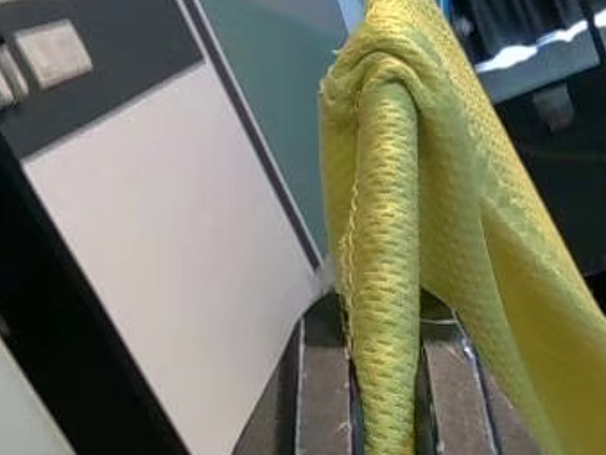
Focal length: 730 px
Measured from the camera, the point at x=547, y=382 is 117 mm away.
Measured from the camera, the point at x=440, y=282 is 103 mm away.
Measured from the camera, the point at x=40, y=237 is 954 mm away.
